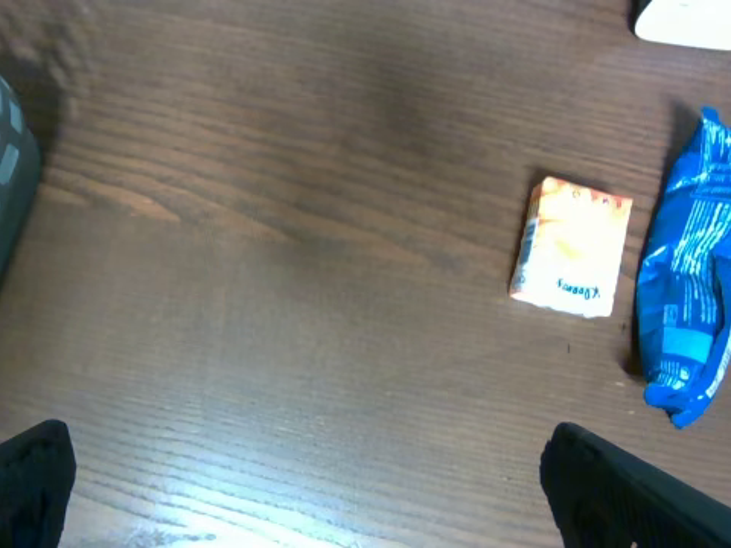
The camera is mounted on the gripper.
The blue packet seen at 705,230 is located 327 millimetres from the end effector's fingertips.
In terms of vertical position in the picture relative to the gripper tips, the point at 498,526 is further down.
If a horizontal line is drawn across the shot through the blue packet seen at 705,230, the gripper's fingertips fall below it.
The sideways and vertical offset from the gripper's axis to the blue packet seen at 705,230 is 246 millimetres right and 35 millimetres down.
